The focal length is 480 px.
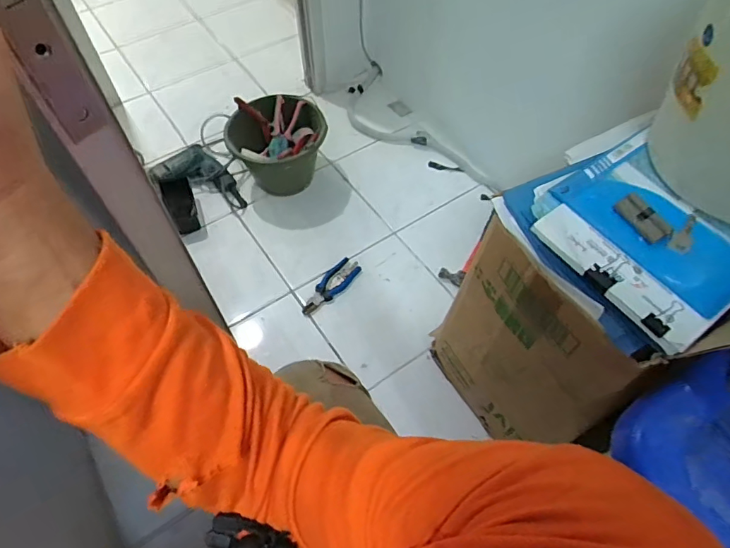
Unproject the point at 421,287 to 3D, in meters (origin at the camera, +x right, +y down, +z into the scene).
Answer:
(0.133, 0.032, 1.127)

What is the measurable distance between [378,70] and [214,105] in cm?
53.0

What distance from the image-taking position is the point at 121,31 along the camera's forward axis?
1.646 m

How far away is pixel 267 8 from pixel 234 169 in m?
0.711

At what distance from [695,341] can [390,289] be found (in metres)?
0.691

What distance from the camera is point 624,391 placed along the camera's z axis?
57.1 centimetres

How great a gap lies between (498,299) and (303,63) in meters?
1.093

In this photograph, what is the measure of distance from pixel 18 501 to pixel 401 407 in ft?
2.036

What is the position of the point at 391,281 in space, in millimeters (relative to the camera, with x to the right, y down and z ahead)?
(63, 18, 1137)

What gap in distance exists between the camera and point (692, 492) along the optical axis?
469mm

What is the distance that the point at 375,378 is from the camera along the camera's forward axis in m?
0.991

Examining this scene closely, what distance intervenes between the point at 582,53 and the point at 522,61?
0.757 ft

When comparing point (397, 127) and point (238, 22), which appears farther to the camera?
point (238, 22)

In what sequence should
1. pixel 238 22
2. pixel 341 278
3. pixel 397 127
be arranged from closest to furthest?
pixel 341 278
pixel 397 127
pixel 238 22

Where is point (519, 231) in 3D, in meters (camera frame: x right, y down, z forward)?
(0.198, -0.054, 0.615)

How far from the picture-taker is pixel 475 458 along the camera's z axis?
0.266 meters

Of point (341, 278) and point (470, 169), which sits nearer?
point (341, 278)

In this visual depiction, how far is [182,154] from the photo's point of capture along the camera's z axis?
4.118 ft

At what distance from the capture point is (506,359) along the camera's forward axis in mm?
716

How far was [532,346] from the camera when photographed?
25.37 inches

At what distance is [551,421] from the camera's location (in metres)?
0.712

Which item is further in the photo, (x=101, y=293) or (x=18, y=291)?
(x=101, y=293)

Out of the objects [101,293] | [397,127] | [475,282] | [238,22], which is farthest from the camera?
[238,22]
